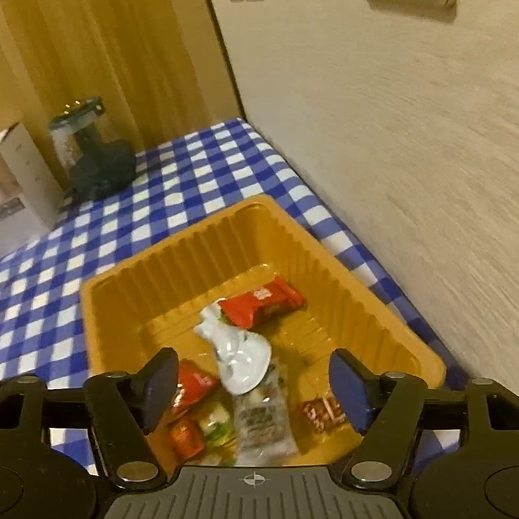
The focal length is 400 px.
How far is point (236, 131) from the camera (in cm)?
70.0
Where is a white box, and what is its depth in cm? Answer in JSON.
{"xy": [5, 188], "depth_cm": 55.6}
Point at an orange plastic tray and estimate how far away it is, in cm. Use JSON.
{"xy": [116, 297], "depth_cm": 38.5}
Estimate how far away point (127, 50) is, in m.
0.62
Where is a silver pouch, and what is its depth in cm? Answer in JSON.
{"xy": [238, 353], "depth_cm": 31.0}
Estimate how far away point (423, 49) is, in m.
0.18
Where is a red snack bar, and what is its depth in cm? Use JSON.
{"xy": [260, 307], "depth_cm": 34.3}
